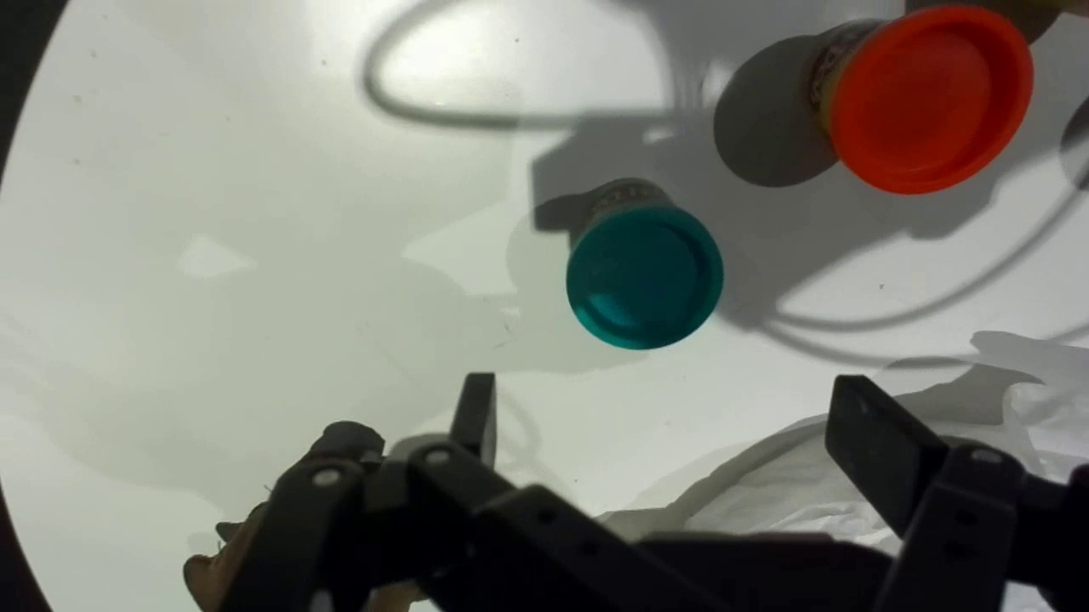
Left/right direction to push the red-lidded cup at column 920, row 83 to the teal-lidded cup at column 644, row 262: left.
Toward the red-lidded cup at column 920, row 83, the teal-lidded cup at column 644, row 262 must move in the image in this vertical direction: up.
